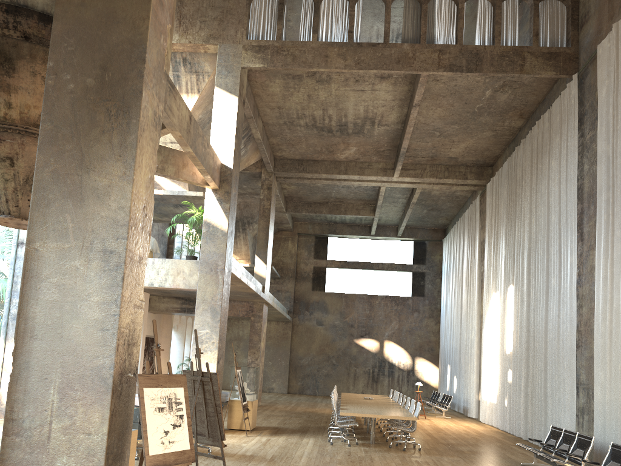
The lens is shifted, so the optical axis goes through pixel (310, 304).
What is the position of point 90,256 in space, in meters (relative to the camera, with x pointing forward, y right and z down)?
(5.52, -2.28, -0.50)

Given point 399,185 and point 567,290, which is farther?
point 399,185

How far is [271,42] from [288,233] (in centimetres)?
1652

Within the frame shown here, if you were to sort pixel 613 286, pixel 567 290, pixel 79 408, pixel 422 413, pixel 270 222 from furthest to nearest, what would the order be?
pixel 422 413 → pixel 270 222 → pixel 567 290 → pixel 613 286 → pixel 79 408

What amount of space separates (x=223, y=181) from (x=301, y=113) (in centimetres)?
514

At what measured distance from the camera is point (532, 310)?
1420 centimetres

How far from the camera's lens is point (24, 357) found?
5442mm

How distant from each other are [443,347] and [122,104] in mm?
22616

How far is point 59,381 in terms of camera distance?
212 inches

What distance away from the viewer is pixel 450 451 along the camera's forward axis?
11.7 m

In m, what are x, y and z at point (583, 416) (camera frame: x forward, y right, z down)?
(11.21, 5.74, 2.34)

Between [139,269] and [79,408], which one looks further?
[139,269]

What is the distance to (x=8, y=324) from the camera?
41.4 feet

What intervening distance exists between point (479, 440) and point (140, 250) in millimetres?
11047

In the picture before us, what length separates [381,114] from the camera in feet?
53.1

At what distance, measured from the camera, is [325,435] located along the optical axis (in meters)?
13.1

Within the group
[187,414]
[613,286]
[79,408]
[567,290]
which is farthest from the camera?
[567,290]

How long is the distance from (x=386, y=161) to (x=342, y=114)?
3967mm

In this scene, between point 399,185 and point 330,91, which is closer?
point 330,91

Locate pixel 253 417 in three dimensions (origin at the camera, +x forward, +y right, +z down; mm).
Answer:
(13114, -1410, 2770)

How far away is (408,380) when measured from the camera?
28.4m

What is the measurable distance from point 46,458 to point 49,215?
8.17ft

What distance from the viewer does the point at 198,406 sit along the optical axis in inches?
297
